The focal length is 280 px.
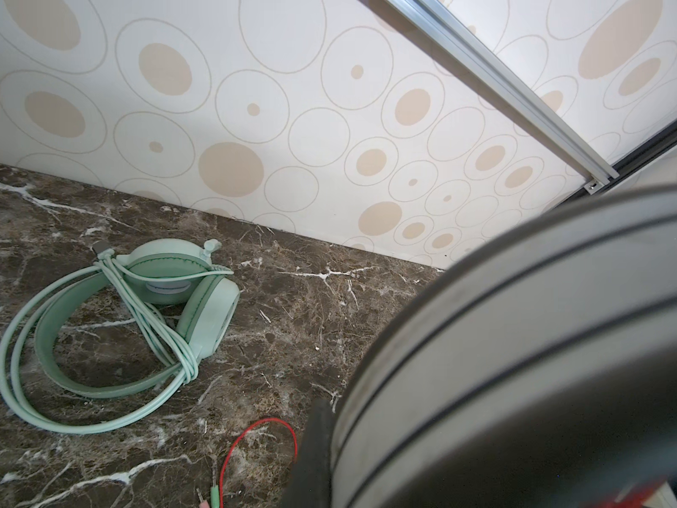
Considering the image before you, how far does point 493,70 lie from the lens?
0.402 meters

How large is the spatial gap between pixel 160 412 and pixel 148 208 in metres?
0.297

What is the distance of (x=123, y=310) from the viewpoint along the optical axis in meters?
0.372

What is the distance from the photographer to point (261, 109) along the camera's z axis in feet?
1.372

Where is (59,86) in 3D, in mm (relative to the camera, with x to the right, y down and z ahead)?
(-343, -192, 347)

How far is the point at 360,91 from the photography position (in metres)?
0.426

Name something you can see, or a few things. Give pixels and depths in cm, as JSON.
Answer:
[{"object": "mint-green headphones", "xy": [181, 286], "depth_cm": 36.0}]

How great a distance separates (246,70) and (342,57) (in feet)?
0.427

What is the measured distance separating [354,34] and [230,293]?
0.350 m

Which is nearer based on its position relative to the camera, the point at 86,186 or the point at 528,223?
the point at 528,223

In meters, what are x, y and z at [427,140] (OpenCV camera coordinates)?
(0.161, -0.192, 0.517)

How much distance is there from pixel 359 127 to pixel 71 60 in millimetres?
375

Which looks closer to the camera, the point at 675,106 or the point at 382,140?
the point at 382,140

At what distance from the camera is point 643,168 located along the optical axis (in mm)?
639

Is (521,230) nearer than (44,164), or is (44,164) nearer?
(521,230)

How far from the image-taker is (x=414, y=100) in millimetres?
452

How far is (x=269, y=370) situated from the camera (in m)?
0.431

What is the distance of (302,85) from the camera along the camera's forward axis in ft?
1.321
